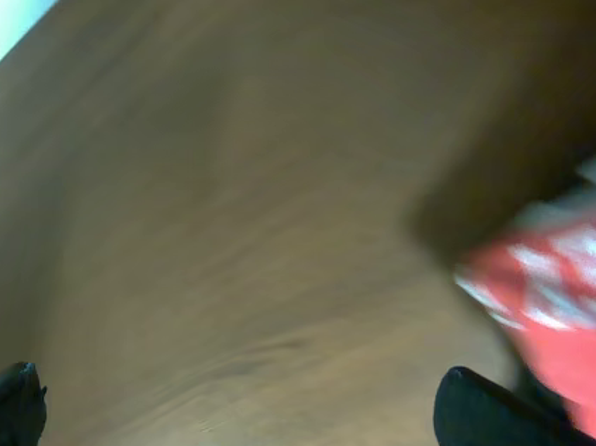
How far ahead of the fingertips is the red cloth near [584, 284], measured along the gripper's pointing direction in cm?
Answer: 14.4 cm
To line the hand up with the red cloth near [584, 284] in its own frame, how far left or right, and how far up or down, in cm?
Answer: Right 19.0 cm, then down 6.6 cm
